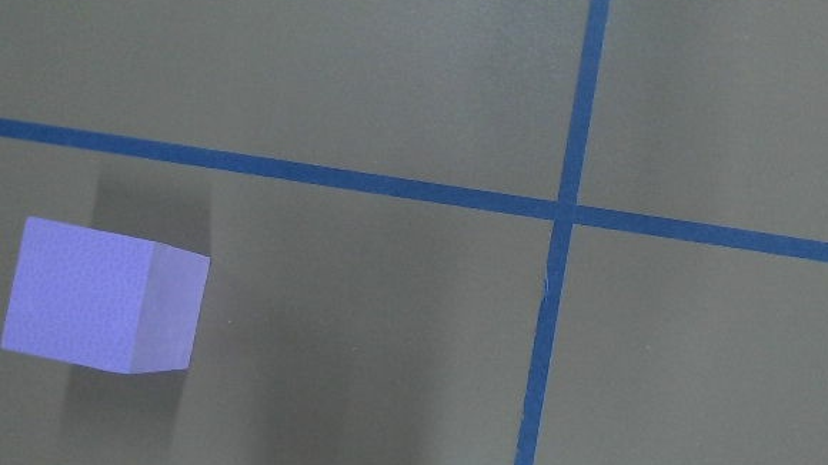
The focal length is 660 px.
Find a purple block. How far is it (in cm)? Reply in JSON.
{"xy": [103, 300], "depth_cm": 29.2}
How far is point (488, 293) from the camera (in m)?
0.346
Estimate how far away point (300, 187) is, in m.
0.350
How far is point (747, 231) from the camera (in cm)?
34.1
